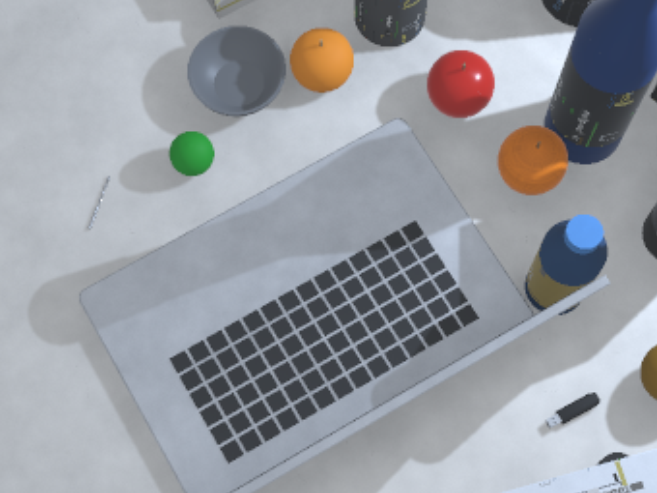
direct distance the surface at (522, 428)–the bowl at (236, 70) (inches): 18
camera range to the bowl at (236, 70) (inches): 47
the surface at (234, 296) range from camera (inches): 44
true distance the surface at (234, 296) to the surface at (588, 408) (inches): 13
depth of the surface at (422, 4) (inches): 46
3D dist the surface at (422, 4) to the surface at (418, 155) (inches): 6
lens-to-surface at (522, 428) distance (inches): 43
